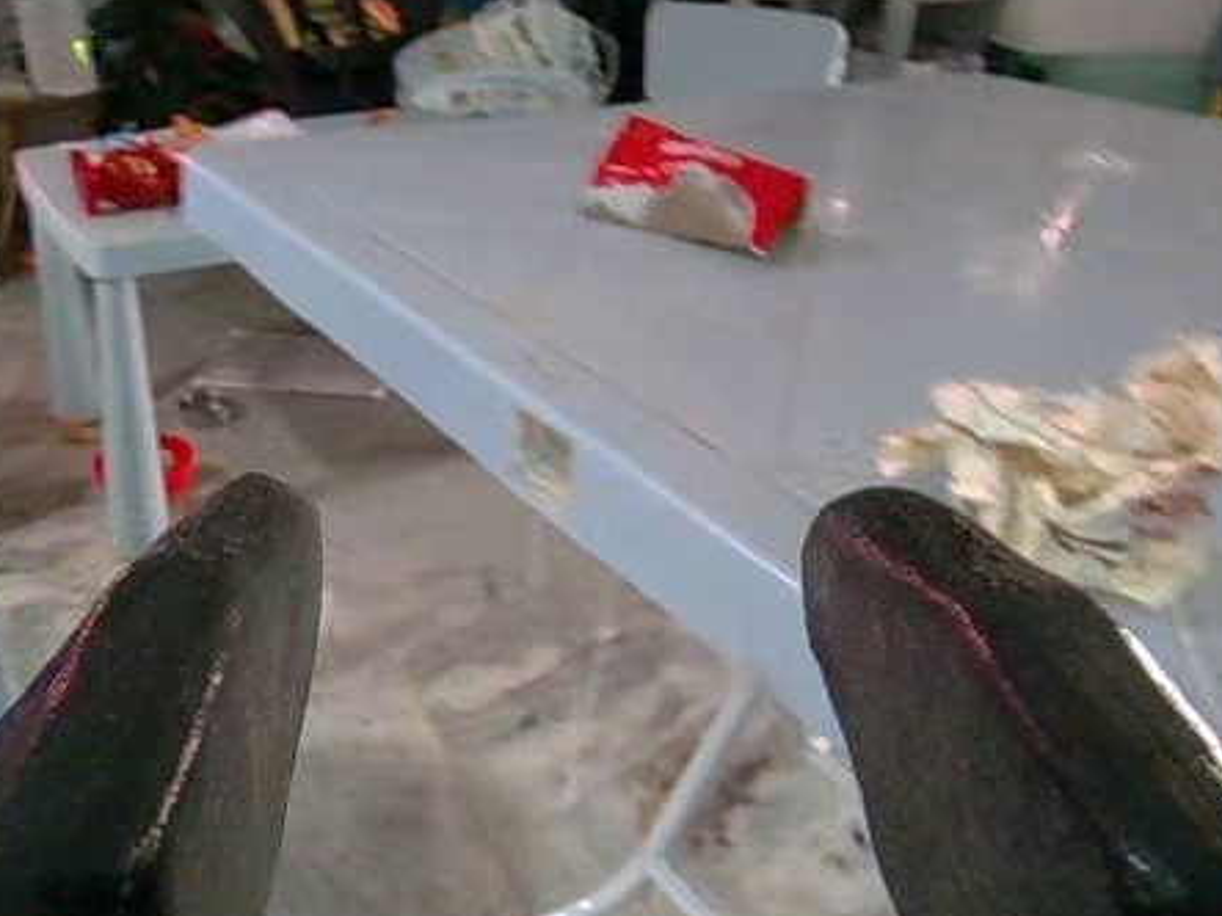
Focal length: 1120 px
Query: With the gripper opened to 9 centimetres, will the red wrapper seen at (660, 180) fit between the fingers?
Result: yes
